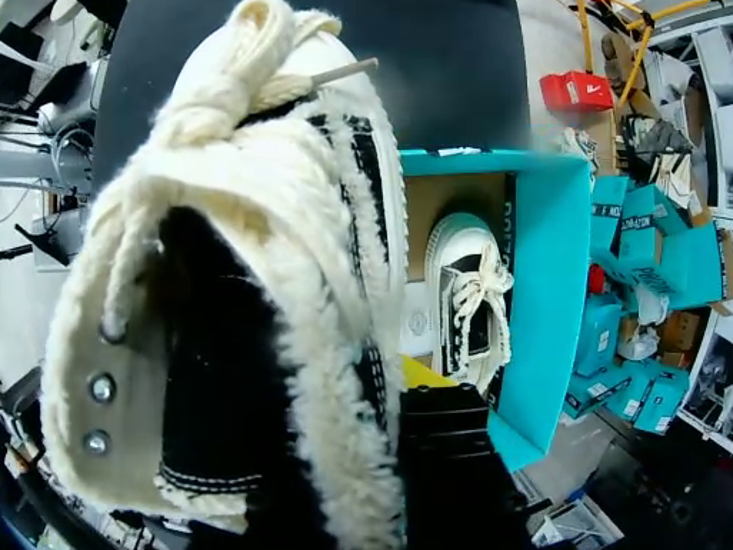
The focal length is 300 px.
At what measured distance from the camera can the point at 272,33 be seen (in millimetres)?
66

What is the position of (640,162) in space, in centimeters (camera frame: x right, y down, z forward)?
(132.5, -52.1, 91.8)

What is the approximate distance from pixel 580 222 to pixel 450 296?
17.3 centimetres

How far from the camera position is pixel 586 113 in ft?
3.50

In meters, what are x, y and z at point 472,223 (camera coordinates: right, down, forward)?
(0.125, -0.060, 0.337)

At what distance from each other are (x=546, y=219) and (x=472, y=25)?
31.4cm

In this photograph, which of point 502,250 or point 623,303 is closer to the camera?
point 502,250

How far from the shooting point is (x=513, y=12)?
0.30 metres

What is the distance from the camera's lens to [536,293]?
0.34 meters

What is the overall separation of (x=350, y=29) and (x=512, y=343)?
503 millimetres

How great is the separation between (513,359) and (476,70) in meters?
0.43

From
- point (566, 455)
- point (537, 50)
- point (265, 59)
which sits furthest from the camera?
point (566, 455)

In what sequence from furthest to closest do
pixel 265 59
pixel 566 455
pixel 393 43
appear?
pixel 566 455 > pixel 393 43 > pixel 265 59

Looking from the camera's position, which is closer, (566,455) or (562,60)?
(562,60)

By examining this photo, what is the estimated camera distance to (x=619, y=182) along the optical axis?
0.86 m

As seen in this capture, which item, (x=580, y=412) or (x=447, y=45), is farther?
(x=580, y=412)

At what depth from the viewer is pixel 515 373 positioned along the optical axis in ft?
1.29

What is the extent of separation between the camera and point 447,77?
0.33 metres

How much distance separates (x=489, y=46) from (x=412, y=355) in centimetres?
47.8

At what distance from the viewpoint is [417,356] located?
0.42 m

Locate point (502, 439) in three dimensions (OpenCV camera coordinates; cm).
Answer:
(20.4, 26.3, 38.5)

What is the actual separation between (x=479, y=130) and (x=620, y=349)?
164.7cm

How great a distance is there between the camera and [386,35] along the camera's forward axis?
0.31 metres
